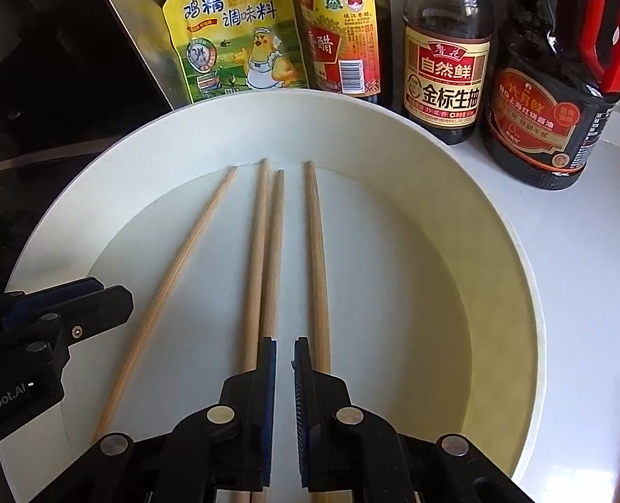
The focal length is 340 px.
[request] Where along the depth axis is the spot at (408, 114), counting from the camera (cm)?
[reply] 24.9 centimeters
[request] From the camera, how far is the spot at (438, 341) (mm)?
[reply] 158 millimeters
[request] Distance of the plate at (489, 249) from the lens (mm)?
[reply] 133 millimeters
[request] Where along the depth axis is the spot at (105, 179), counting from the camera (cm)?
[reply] 19.9 centimeters
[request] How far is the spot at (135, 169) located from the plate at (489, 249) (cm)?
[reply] 22.2 centimeters
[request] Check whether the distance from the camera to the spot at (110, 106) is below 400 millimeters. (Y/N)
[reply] Y
